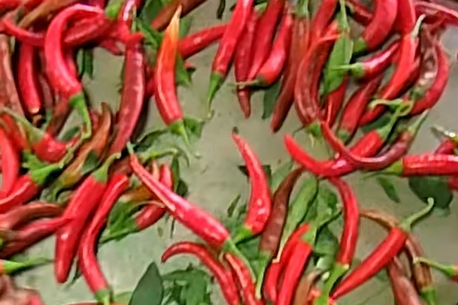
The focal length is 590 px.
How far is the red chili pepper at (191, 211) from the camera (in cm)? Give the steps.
Opposite edges: (131, 155), (252, 279)
Actual size ≈ 15.0 cm
Size in the image = √((252 - 131)² + (279 - 155)²) = 173 px
Depth = focal length × actual size / size in the image = 590 × 15.0 / 173 = 51.2 cm
